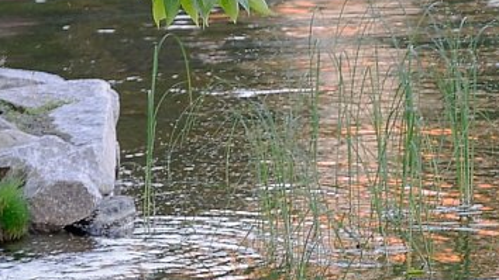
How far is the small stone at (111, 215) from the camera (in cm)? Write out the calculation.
Edge pixels: (78, 226), (133, 226)
True span ~ 30.4 cm
Span in pixels = 133 - 78 = 55 px
Focal length ~ 4010 px
Depth = focal length * true span / span in pixels = 4010 * 30.4 / 55 = 2216.4 cm
